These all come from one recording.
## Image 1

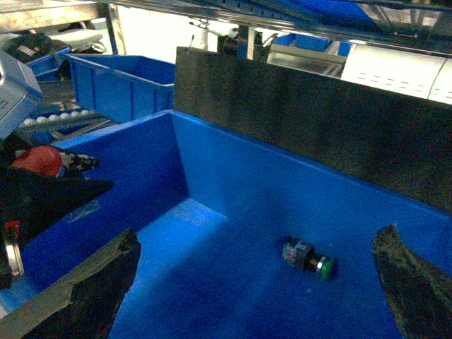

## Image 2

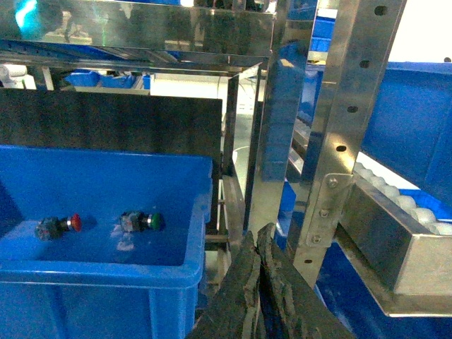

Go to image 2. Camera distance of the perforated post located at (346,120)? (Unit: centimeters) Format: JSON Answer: {"value_cm": 33.5}
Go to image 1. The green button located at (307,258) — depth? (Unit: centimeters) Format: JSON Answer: {"value_cm": 43.3}
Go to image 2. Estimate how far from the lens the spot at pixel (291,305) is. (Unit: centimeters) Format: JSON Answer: {"value_cm": 6.6}
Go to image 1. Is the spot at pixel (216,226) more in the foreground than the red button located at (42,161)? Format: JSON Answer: {"value": false}
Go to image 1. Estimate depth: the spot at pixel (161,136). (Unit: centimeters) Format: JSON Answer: {"value_cm": 51.5}
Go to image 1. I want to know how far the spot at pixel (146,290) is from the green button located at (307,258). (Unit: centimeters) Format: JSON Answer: {"value_cm": 24.0}
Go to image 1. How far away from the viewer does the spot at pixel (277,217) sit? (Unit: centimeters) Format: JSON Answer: {"value_cm": 46.8}
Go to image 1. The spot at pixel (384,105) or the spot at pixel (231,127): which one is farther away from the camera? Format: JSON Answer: {"value": "spot at pixel (231,127)"}
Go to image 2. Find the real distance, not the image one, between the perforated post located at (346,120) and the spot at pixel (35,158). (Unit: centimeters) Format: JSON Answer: {"value_cm": 57.9}
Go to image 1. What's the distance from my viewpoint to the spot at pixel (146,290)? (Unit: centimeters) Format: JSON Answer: {"value_cm": 39.5}
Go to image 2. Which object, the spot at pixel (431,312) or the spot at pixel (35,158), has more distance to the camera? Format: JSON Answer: {"value": "spot at pixel (35,158)"}
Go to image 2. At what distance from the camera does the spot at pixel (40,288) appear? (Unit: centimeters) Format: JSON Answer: {"value_cm": 26.5}
